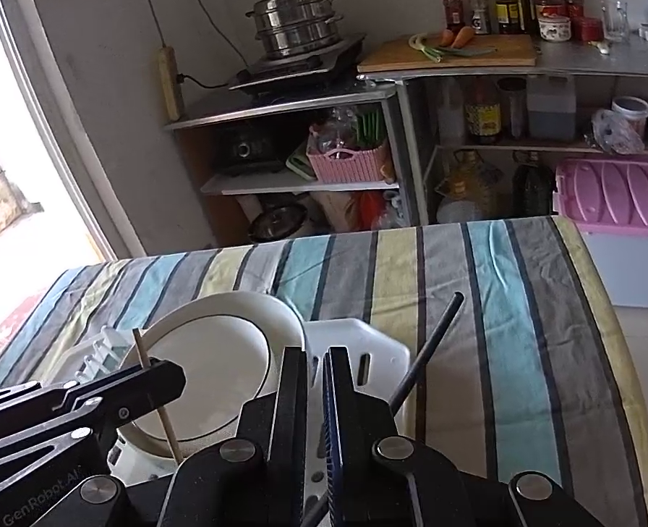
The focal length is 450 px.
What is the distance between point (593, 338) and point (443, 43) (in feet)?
3.127

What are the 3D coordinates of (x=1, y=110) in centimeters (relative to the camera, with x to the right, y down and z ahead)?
(-216.6, -101.5, 228.6)

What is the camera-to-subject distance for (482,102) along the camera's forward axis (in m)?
1.217

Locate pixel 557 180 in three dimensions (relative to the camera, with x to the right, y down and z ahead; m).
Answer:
(0.697, -0.240, 1.179)

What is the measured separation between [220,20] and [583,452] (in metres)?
1.677

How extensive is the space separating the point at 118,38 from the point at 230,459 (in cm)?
134.6

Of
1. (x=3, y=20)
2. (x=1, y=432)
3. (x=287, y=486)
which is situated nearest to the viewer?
(x=287, y=486)

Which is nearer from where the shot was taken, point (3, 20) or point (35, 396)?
point (35, 396)

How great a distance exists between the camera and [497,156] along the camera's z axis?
139.0 centimetres

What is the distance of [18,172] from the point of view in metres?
2.804

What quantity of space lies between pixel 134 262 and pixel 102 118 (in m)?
0.717

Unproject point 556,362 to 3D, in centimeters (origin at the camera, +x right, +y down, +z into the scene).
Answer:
(18.6, 8.0, 31.7)

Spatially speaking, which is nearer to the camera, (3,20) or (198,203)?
(3,20)

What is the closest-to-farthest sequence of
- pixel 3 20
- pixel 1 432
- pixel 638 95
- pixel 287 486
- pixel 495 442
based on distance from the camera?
pixel 287 486 → pixel 1 432 → pixel 495 442 → pixel 3 20 → pixel 638 95

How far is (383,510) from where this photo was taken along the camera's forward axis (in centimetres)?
6.8

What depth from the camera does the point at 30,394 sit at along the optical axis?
16.5 cm

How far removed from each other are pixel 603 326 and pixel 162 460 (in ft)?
1.174

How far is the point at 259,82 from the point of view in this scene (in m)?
1.126

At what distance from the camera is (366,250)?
0.495 meters

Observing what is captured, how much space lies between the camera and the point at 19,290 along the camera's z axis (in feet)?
7.001

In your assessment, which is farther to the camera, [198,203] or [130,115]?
[198,203]

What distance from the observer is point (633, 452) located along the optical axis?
0.235m

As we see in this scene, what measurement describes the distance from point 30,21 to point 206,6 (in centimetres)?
72.5
